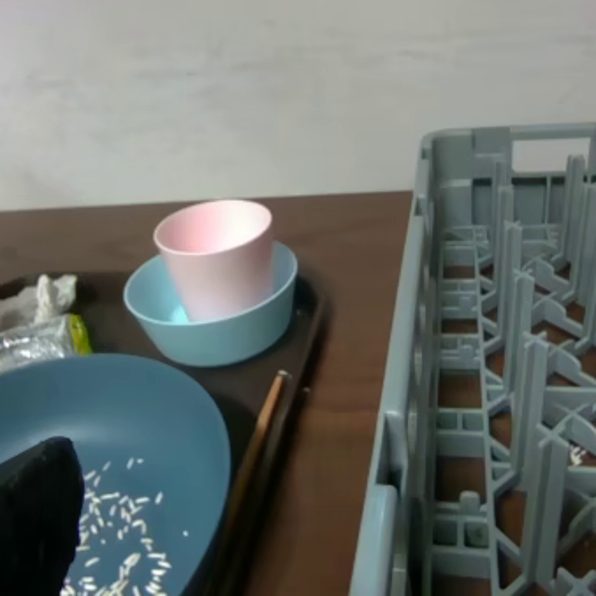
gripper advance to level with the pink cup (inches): 9.5
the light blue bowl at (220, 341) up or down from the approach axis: down
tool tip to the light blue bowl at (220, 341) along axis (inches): 9.4
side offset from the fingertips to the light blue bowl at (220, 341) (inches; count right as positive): -3.3
